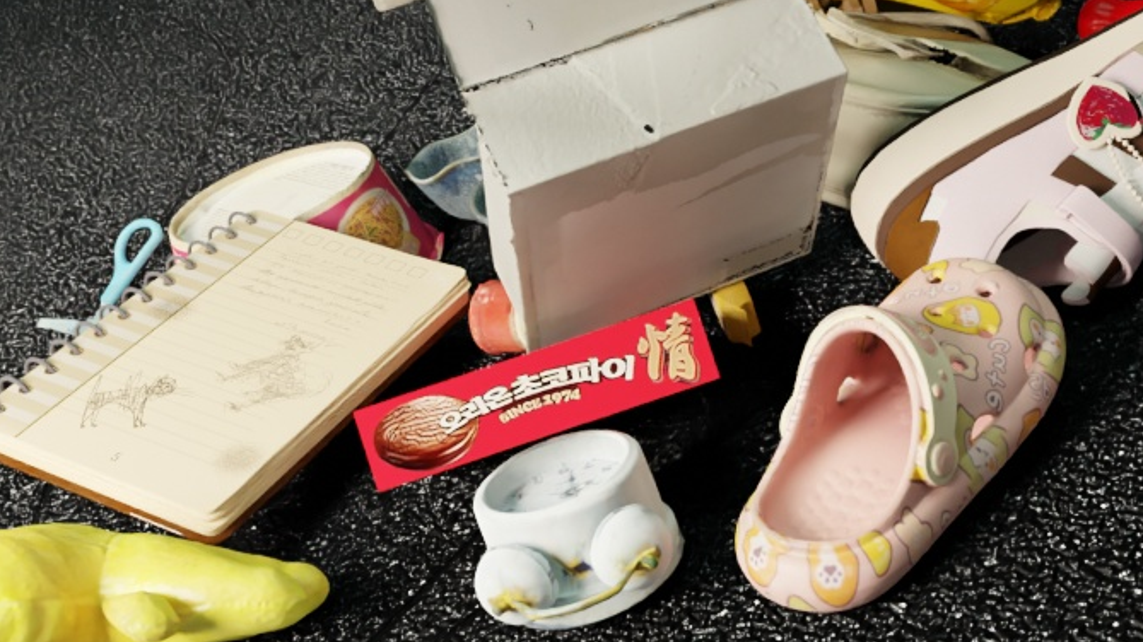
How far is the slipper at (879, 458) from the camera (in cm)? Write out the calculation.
Edge pixels: (1020, 278), (750, 586)
Actual size parallel to the image plane ≈ 17.1 cm
Apparent size = √((1020 − 750)² + (586 − 278)²) = 410 px
Focal length ≈ 1570 px
Depth = focal length × actual size ÷ apparent size = 1570 × 17.1 ÷ 410 = 65.5 cm
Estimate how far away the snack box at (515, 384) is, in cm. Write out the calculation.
Edge pixels: (365, 453), (707, 338)
Actual size parallel to the image plane ≈ 16.8 cm
Apparent size = √((707 − 365)² + (453 − 338)²) = 361 px
Depth = focal length × actual size ÷ apparent size = 1570 × 16.8 ÷ 361 = 73.1 cm
